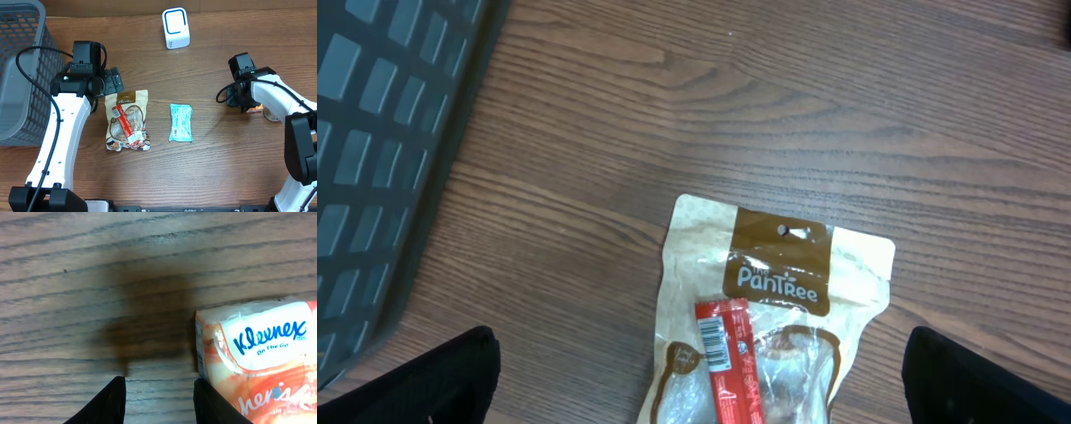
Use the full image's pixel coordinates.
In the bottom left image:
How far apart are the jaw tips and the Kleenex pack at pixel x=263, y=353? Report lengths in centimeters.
It's 5.0 centimeters.
